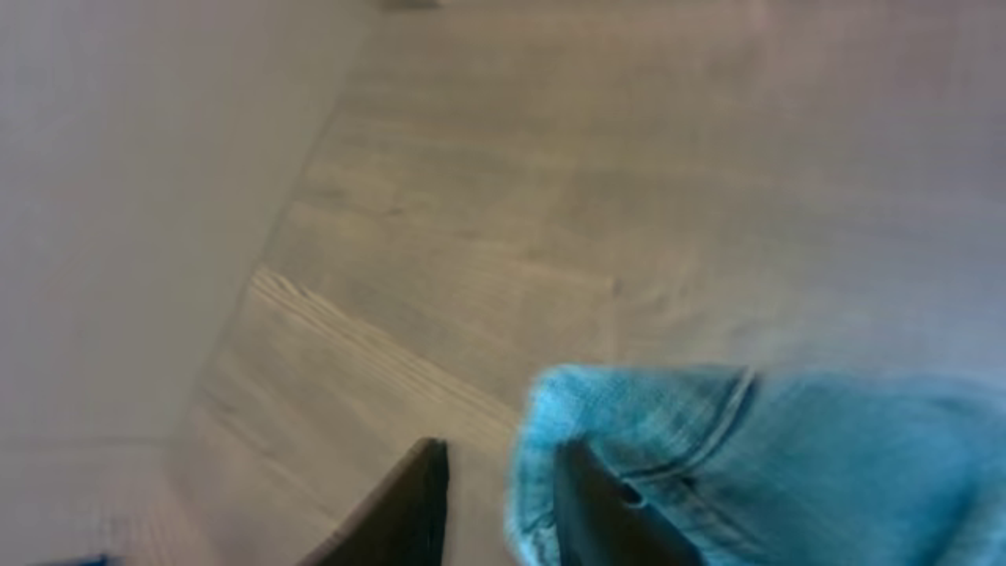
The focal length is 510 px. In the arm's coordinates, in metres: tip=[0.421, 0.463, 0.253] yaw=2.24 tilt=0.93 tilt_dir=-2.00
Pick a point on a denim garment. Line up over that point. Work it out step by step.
Denim garment: pixel (739, 456)
Going straight down, the gripper lands at: (720, 475)
Error right in the image ~ 0.012 m
Error up in the image ~ 0.010 m
Image right, in the arm's axes = (cos(yaw), sin(yaw)) = (cos(2.24), sin(2.24)) = (-0.620, 0.784)
Image up, in the arm's axes = (-sin(yaw), cos(yaw)) = (-0.784, -0.620)
Move = error right * image right + error up * image up = 0.012 * (-0.620, 0.784) + 0.010 * (-0.784, -0.620) = (-0.015, 0.003) m
Goal = tip + move = (0.421, 0.463) + (-0.015, 0.003) = (0.406, 0.466) m
Distance to move = sqrt((-0.015)**2 + 0.003**2) = 0.015 m
Already lined up (within 0.02 m)? 0.015 < 0.02, so yes
